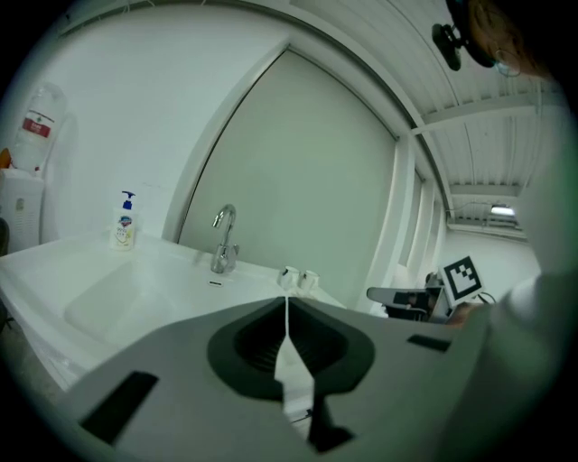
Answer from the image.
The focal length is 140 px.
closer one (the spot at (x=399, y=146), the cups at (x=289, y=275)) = the cups at (x=289, y=275)
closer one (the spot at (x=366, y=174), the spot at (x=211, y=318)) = the spot at (x=211, y=318)
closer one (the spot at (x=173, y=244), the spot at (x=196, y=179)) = the spot at (x=173, y=244)
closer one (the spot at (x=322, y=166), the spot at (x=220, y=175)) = the spot at (x=220, y=175)
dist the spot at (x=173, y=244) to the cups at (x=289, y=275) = 498mm
